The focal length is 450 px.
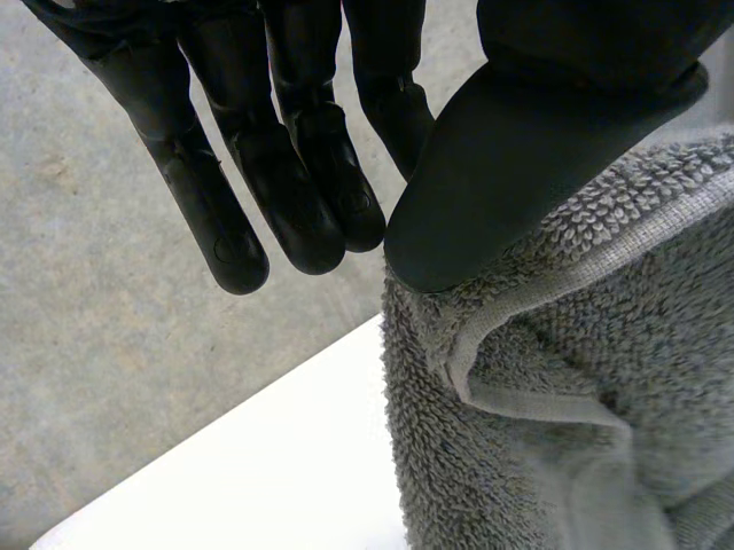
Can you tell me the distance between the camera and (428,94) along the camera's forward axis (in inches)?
29.67

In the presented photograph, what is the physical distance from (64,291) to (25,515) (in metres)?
0.31

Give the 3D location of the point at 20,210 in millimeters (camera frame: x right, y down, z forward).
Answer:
(-426, -84, 546)

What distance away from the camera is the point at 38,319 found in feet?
1.87

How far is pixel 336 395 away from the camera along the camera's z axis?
2.039 ft

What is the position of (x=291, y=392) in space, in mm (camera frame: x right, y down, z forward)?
(-114, 170, 673)

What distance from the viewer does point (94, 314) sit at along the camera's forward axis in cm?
59.8

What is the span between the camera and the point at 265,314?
2.283 ft

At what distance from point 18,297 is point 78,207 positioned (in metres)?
0.13

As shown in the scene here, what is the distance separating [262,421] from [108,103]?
46.8 centimetres

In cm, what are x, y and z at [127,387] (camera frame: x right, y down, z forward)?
(-33.8, 15.4, 62.9)

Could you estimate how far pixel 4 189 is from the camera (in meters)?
0.54

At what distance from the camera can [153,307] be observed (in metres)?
0.63

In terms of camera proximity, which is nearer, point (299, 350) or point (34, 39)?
point (34, 39)

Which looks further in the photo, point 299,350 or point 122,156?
point 299,350

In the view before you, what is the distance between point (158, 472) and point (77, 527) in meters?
0.11

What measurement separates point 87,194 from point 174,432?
357 millimetres

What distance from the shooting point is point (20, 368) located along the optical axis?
1.874ft

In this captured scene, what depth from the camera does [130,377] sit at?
628 millimetres

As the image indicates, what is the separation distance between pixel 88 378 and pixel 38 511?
193 millimetres

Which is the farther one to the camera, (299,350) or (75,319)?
(299,350)
